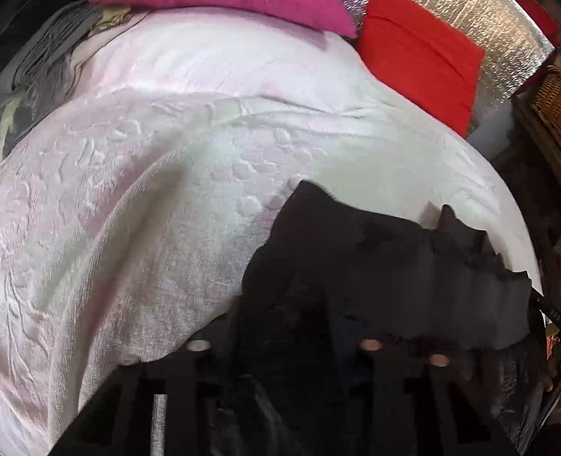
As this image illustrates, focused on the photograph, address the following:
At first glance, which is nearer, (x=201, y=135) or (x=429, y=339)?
(x=429, y=339)

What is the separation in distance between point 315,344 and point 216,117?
22.7 cm

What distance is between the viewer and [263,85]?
0.263 meters

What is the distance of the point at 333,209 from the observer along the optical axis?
17.7 cm

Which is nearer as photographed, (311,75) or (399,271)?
(399,271)

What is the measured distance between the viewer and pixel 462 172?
331 millimetres

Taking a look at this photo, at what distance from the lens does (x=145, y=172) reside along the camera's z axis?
0.524 ft

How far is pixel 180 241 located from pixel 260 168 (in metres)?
0.093

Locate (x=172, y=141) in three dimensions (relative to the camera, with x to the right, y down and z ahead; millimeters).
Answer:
(-101, -82, 193)

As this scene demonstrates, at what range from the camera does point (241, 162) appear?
0.646 ft

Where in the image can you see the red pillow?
(420, 51)

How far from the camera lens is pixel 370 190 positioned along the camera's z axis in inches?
9.04

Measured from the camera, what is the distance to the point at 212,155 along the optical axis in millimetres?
192

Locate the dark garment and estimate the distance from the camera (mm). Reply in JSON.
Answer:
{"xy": [378, 268], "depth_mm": 143}

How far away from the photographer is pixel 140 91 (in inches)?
9.51

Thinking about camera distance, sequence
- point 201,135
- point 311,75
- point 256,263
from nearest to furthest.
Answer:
point 256,263, point 201,135, point 311,75

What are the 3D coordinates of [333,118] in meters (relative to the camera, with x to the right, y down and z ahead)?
(0.069, -0.144, 0.280)

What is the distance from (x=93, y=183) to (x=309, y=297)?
0.192m

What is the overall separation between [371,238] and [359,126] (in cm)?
19.5
